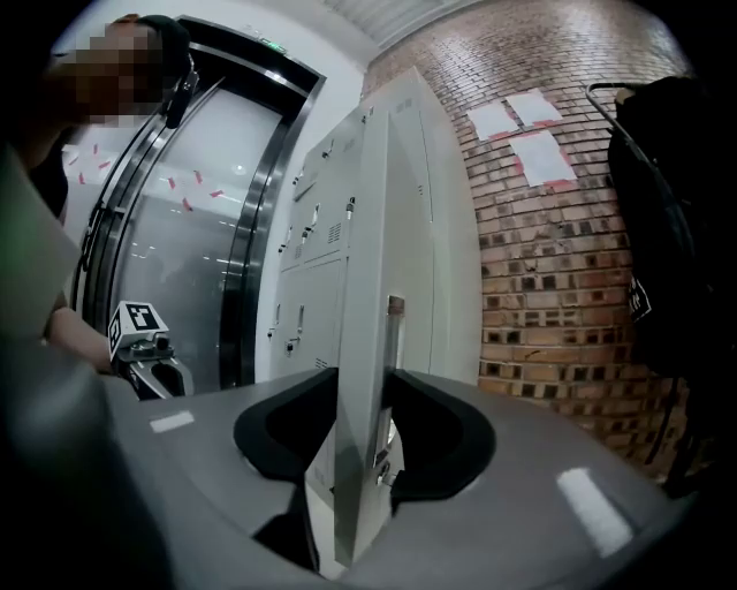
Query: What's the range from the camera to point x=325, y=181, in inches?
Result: Around 27.9 in.
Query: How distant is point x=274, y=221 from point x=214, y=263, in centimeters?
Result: About 44.6 cm, straight-line.
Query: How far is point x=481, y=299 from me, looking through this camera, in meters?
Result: Around 0.566 m.
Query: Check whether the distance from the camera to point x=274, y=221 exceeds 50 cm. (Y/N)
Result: Y
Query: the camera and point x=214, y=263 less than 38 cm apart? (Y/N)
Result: N
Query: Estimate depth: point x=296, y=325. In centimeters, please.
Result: Estimated at 66.5 cm.
